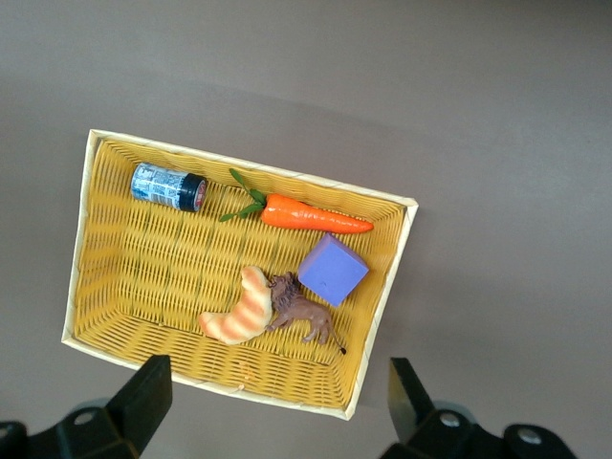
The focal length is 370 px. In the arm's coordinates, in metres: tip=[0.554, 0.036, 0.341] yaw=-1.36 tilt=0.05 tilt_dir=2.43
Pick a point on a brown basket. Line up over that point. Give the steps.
Brown basket: at (154, 265)
Going straight down, the gripper lands at: (307, 239)
Offset right in the image ≈ -0.212 m
Offset up in the image ≈ -0.036 m
Image right, in the arm's axes = (cos(yaw), sin(yaw)) = (cos(-1.36), sin(-1.36)) = (0.209, -0.978)
Image up, in the arm's axes = (-sin(yaw), cos(yaw)) = (0.978, 0.209)
Move = offset right × image right + offset up × image up = -0.212 × (0.209, -0.978) + (-0.036) × (0.978, 0.209) = (-0.080, 0.200) m
Goal = tip + move = (0.554, 0.036) + (-0.080, 0.200) = (0.474, 0.236) m
Distance to move = √((-0.080)² + 0.200²) = 0.215 m
Lined up to begin with (within 0.02 m)? 0.215 ≥ 0.02, so no
